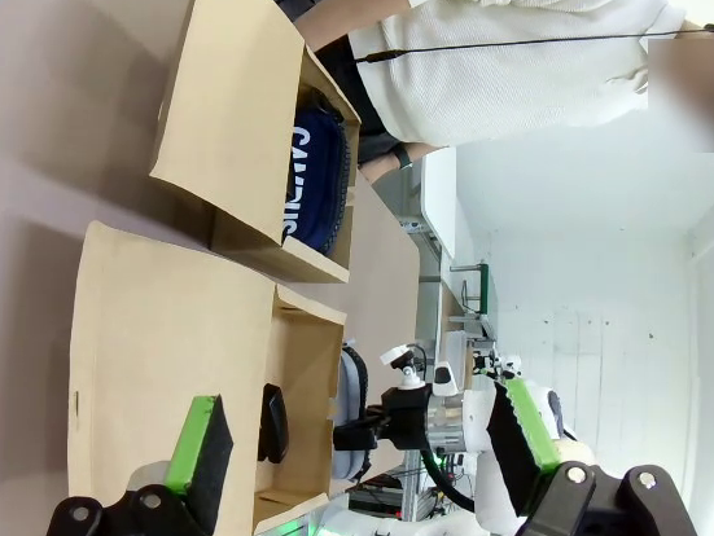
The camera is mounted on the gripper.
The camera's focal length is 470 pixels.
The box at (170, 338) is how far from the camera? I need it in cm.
Its depth is about 31.6 centimeters.
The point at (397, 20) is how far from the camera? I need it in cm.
Its depth is about 77.3 centimeters.
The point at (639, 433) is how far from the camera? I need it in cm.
Its depth is about 276.6 centimeters.
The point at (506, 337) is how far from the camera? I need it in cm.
Its depth is about 337.2 centimeters.
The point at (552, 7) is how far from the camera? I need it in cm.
Its depth is about 66.2 centimeters.
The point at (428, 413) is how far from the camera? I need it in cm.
Its depth is about 60.0 centimeters.
